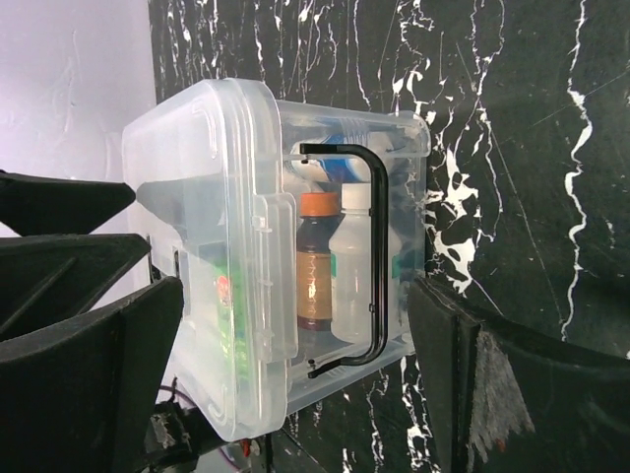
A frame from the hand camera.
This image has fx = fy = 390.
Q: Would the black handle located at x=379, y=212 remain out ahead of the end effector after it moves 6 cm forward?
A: No.
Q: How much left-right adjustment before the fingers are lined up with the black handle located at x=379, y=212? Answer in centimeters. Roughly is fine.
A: right 4
